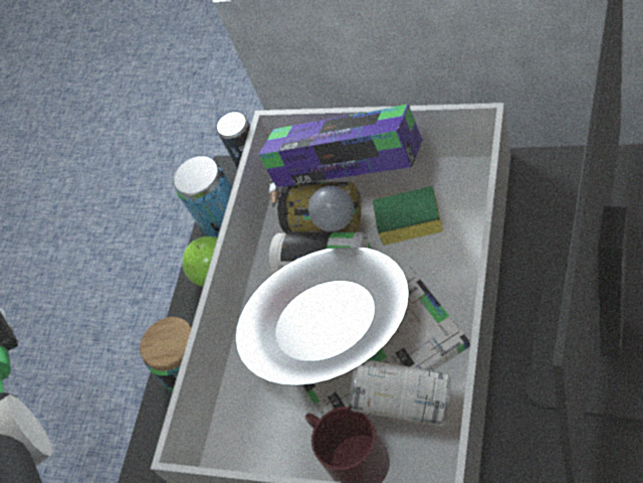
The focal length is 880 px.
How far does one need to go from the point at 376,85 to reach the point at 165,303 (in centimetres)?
90.1

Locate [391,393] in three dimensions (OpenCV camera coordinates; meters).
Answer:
(0.086, 0.187, 1.084)

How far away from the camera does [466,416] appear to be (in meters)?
1.064

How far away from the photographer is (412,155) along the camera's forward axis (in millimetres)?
1261

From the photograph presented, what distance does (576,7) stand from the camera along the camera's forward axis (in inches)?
57.64

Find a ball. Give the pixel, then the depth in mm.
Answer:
(331, 208), 1270 mm

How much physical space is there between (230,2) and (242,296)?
1.830ft

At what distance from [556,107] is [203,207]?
0.720m

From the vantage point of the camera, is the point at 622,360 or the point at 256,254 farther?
the point at 256,254

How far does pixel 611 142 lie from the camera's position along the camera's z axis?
1043 millimetres

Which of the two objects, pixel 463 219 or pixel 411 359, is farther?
pixel 463 219

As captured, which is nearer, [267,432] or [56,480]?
[267,432]

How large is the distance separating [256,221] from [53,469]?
1036 millimetres

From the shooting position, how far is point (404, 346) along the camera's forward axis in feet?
4.086

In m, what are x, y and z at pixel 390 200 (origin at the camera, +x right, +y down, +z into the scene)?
(0.106, -0.063, 1.365)

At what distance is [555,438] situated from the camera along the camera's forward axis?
1.143 m

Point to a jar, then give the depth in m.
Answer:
(204, 193), 1.374 m

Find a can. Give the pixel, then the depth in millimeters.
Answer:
(400, 392), 1083 millimeters

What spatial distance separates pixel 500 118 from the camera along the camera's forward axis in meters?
1.299

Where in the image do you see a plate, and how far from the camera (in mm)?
[322, 315], 1217 mm

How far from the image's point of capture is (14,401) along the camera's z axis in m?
1.274
